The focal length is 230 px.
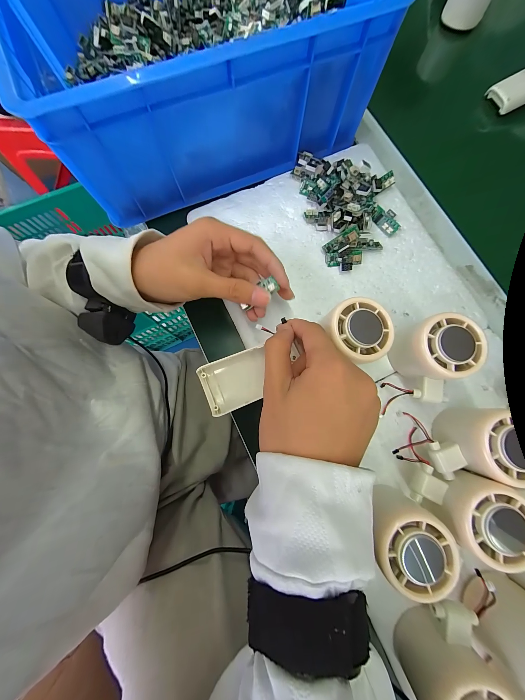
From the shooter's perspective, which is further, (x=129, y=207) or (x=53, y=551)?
(x=129, y=207)

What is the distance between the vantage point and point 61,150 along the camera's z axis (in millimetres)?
196

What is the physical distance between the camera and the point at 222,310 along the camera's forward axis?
0.959 ft

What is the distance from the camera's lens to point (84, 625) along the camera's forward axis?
178 millimetres

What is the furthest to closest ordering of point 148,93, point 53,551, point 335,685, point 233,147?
1. point 233,147
2. point 148,93
3. point 53,551
4. point 335,685

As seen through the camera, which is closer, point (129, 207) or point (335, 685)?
point (335, 685)

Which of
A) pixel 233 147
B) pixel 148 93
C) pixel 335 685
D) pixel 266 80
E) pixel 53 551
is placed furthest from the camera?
pixel 233 147

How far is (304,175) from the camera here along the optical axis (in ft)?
0.92

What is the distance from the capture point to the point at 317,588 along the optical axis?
0.11 m

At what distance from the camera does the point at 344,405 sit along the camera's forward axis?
13.7cm

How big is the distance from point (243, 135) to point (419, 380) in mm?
310

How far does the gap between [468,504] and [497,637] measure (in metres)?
0.09

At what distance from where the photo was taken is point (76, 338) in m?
0.27

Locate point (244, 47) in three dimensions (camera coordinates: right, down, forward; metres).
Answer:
(-0.013, -0.228, 0.176)

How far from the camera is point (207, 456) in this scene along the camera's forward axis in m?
0.36

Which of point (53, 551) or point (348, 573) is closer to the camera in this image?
point (348, 573)

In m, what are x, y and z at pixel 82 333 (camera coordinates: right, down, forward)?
(-0.218, -0.020, 0.283)

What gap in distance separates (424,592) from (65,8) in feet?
2.13

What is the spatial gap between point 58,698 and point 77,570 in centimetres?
30.0

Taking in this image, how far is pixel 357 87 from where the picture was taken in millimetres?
246

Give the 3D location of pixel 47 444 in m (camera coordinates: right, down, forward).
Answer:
(-0.186, 0.082, 0.202)

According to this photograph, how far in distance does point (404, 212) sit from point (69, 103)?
0.33 m

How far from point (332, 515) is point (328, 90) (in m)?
0.39
